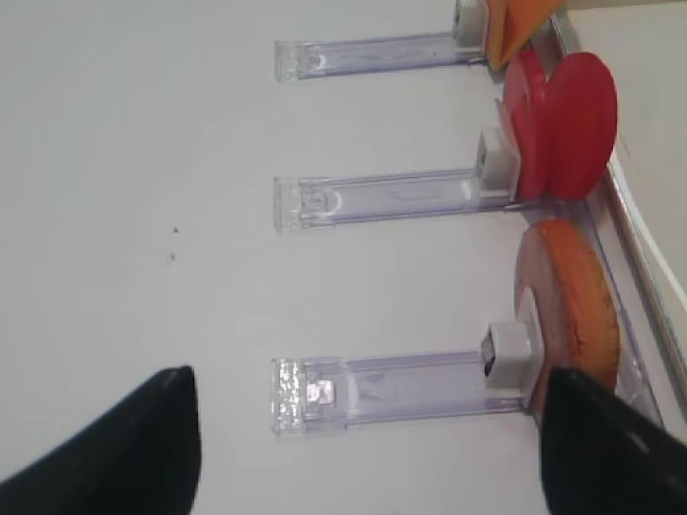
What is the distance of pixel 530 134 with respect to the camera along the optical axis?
0.341 meters

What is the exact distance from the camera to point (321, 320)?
358mm

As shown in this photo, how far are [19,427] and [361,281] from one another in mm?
191

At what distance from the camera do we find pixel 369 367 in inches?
13.36

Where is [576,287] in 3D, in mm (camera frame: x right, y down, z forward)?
(89, 11, 245)

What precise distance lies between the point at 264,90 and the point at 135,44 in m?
0.123

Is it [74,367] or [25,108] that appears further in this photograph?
[25,108]

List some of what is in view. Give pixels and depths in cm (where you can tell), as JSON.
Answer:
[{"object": "tomato slices", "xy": [564, 126], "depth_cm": 33.7}, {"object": "white table", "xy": [114, 153], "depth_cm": 44.3}, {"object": "clear rack", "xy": [390, 392]}]

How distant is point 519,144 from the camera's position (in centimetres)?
35.9

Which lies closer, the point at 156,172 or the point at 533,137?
the point at 533,137

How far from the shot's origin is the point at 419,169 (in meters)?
0.413

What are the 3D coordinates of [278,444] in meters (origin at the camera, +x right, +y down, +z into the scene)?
(-0.032, 0.091, 0.321)

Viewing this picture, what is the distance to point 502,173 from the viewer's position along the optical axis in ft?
1.228

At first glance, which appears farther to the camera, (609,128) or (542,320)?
(609,128)

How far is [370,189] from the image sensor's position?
40.7 cm

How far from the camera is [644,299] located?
1.143 feet

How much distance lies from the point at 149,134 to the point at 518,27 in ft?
0.855

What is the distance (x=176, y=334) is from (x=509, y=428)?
7.19 inches
